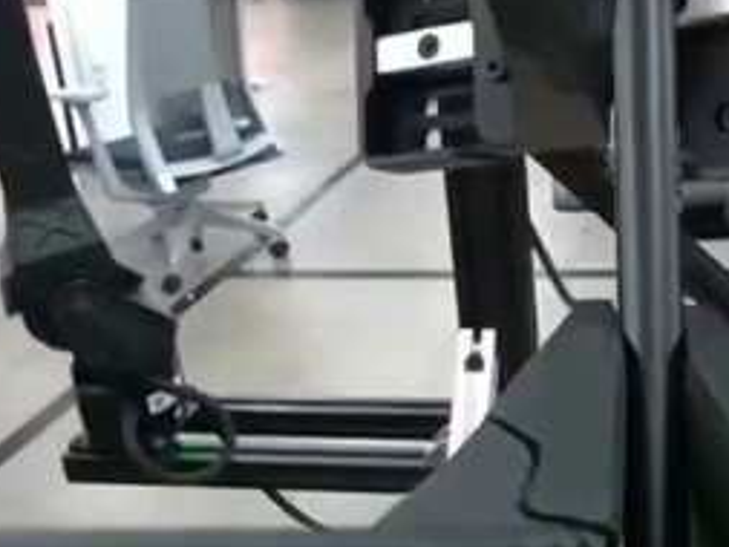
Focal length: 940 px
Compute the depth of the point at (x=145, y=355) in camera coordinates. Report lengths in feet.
2.0 ft
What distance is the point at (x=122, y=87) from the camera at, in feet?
10.6 ft
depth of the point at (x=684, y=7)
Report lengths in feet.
0.6 ft
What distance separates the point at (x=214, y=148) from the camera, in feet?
10.7 ft
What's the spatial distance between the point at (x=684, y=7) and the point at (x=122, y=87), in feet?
10.6 ft
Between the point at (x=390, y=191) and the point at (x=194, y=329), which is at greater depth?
the point at (x=390, y=191)
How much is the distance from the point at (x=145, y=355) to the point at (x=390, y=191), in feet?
10.8 ft
